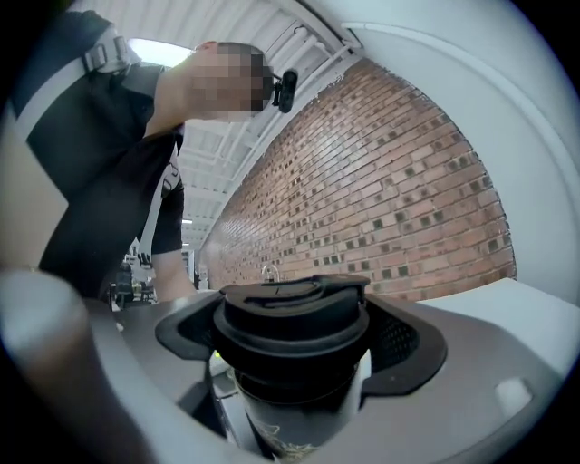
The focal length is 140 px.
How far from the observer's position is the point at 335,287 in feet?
0.316

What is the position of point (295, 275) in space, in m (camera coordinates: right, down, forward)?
(0.013, 0.356, 0.992)

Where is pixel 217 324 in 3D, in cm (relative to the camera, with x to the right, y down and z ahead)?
(-5.3, 6.8, 7.6)

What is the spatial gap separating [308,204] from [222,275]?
99.02 inches

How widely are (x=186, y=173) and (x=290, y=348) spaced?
129.99 inches

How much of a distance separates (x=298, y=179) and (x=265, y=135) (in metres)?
0.896

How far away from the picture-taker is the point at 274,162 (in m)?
1.410

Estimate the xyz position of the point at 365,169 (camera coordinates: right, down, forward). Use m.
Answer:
(0.394, -0.318, 0.671)

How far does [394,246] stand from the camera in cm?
54.0

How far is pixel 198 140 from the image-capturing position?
165.0 centimetres

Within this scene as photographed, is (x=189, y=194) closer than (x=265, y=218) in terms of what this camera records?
No

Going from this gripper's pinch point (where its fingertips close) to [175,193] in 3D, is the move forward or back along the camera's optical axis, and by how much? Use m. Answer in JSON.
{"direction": "forward", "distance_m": 0.188}

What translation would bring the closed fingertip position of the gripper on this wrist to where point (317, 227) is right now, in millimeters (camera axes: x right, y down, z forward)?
(162, -51, 784)

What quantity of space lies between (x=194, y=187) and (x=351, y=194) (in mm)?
3355

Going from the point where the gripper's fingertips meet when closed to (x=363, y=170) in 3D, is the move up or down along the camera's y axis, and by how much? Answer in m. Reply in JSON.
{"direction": "up", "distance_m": 0.368}

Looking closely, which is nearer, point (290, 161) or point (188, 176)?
point (290, 161)

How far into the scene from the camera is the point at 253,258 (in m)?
1.530

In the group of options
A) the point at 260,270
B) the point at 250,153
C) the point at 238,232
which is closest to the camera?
the point at 260,270

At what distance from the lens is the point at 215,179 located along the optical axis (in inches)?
103.77

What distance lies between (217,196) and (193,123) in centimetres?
199.5

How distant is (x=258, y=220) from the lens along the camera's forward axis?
152.3cm

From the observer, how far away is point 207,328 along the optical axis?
2.89 inches

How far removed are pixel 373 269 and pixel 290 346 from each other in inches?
26.63

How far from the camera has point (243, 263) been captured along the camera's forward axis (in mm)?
1753

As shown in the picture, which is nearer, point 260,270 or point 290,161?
point 290,161

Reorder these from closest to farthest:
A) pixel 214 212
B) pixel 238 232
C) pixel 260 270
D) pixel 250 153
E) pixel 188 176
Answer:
pixel 260 270
pixel 250 153
pixel 238 232
pixel 188 176
pixel 214 212

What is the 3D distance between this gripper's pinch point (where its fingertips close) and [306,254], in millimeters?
844
